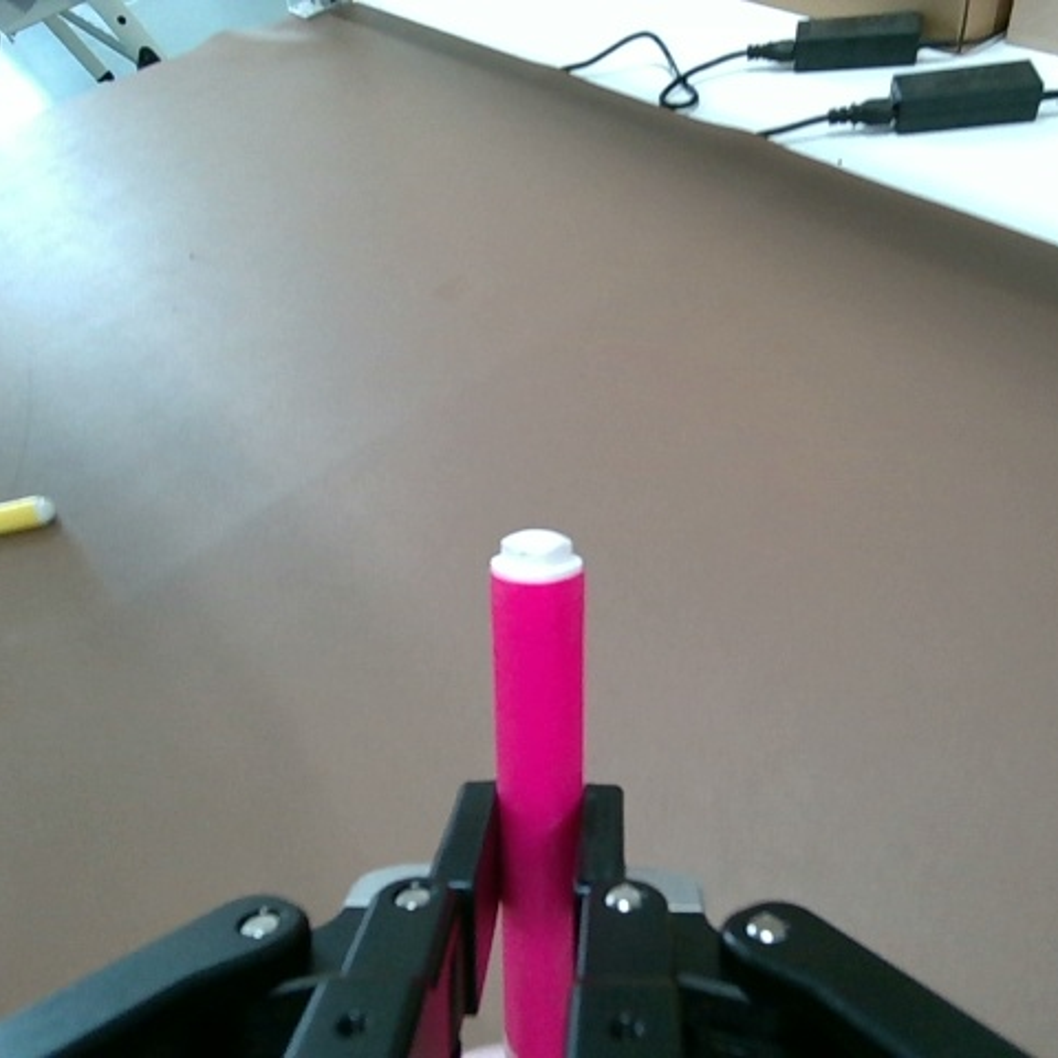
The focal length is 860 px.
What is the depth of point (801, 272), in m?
0.563
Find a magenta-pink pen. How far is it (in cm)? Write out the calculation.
Location: (536, 752)
Edge pixels: (497, 793), (583, 793)
Size in pixels = 583 - 497 = 86 px
Actual size ≈ 1.4 cm
Depth = focal length * actual size / size in pixels = 860 * 1.4 / 86 = 14.0 cm
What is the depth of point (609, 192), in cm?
66.8
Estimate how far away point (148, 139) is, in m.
0.872
